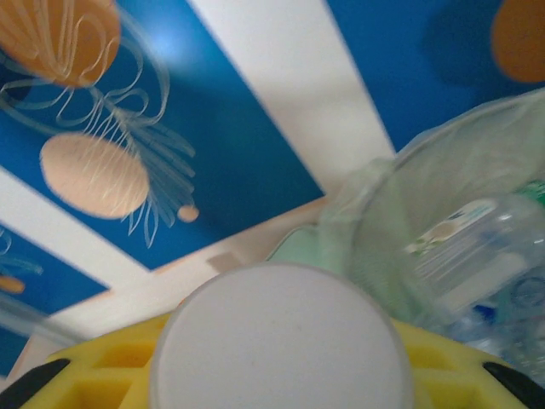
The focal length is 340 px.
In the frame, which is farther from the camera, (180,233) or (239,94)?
(180,233)

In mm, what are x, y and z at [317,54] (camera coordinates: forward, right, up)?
(399, 55, 180)

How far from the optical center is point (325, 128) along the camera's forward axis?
0.467m

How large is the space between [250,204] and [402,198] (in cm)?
31.7

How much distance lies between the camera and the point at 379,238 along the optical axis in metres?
0.273

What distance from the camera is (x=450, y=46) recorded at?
1.271 ft

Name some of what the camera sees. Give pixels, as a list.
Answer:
- clear plastic bottle [484, 247]

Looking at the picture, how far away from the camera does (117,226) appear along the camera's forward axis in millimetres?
615

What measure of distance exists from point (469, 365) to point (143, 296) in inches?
31.71

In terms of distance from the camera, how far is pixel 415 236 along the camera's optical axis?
11.63 inches

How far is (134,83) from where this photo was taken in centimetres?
42.9

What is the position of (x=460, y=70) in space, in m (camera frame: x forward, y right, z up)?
(0.406, 0.232, 0.164)

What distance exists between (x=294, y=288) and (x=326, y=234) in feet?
0.610

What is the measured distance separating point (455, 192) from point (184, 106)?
34.2cm

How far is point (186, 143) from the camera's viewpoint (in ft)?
1.609

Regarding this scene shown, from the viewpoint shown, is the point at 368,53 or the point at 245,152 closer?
the point at 368,53

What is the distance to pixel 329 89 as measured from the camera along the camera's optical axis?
1.403 feet

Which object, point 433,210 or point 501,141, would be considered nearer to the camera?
point 501,141
